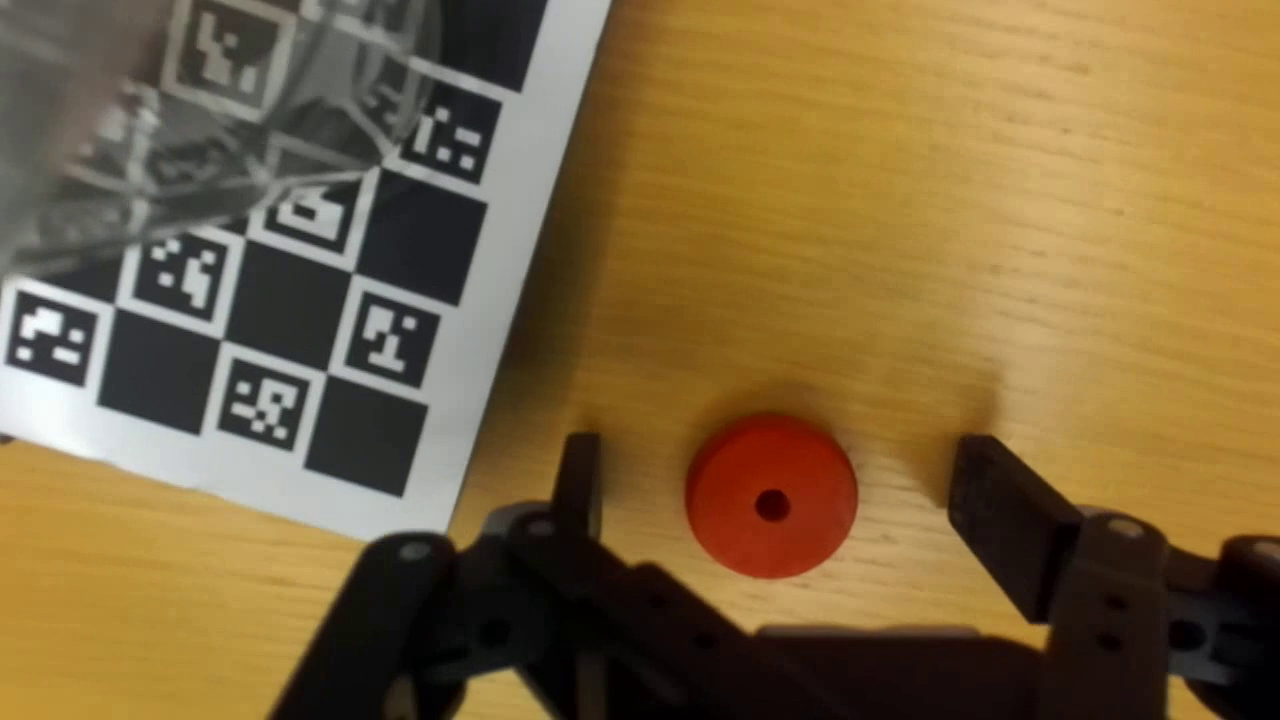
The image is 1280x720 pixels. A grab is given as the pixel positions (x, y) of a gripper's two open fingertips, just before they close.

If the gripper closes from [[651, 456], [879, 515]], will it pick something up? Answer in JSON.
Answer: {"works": true}

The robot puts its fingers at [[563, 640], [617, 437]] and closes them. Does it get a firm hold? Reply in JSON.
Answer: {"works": false, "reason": "misses"}

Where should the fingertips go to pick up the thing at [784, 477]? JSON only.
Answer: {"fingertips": [[642, 527], [897, 447]]}

